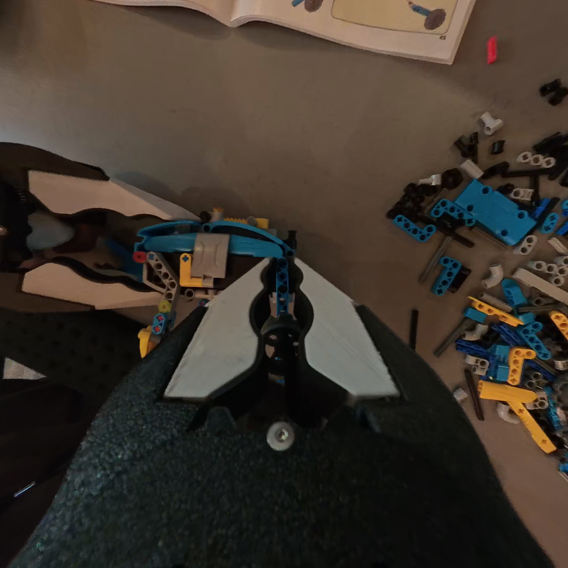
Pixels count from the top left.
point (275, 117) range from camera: 21 centimeters
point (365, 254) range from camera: 21 centimeters
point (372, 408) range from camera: 6 centimeters
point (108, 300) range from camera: 17 centimeters
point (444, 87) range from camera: 19 centimeters
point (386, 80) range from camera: 19 centimeters
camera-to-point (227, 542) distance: 4 centimeters
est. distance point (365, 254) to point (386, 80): 14 centimeters
